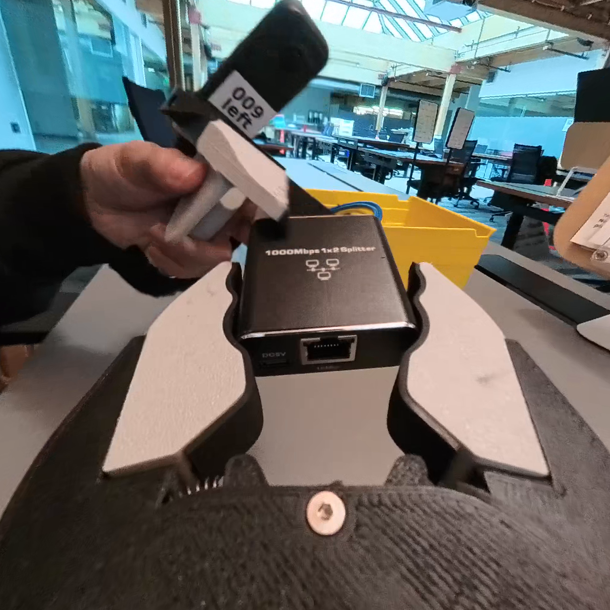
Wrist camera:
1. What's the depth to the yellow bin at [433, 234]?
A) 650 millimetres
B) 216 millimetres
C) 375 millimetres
C) 375 millimetres
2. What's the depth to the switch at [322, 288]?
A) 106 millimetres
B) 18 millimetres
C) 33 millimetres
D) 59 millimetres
A) 106 millimetres
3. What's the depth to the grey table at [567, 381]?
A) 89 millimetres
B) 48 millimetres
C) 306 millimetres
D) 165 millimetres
C) 306 millimetres
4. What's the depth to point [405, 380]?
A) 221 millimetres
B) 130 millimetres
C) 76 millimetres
C) 76 millimetres
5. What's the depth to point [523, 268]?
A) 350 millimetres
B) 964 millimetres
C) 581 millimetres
C) 581 millimetres
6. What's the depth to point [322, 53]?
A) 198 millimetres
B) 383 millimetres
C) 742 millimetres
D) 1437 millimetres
A) 198 millimetres
